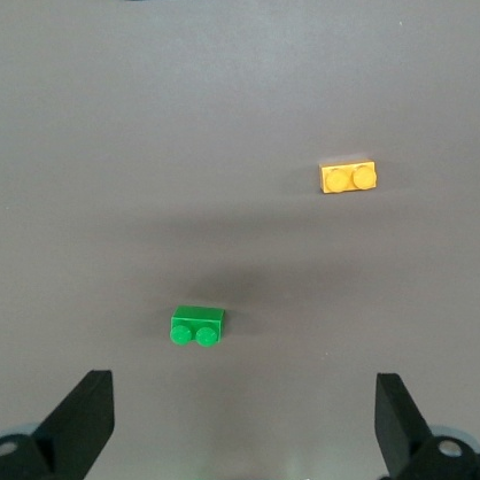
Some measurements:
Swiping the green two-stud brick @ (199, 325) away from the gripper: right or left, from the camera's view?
left

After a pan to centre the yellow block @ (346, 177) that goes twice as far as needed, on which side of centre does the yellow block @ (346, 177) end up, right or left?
left

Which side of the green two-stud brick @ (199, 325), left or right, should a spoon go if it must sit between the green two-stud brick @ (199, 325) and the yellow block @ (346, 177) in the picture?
right

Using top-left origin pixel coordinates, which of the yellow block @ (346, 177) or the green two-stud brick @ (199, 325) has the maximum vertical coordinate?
the green two-stud brick

